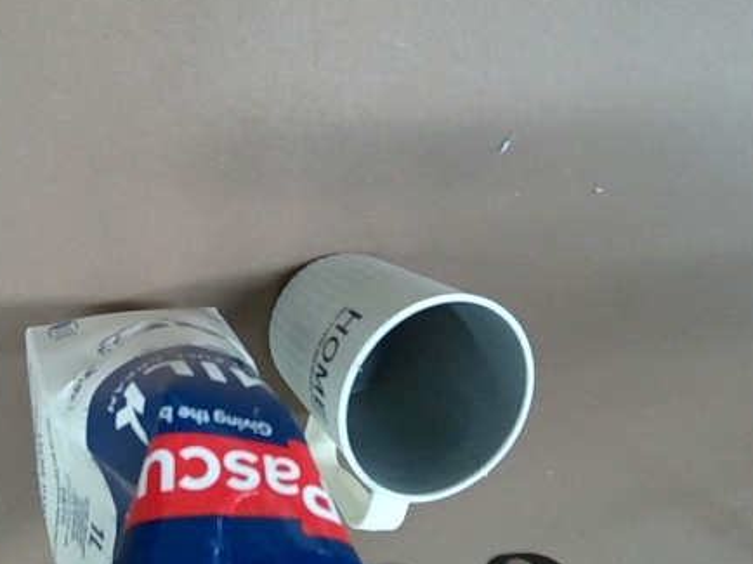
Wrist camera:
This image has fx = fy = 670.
the cup @ (x=408, y=370) width, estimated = 0.089 metres
the cup @ (x=408, y=370) depth value = 0.328 metres
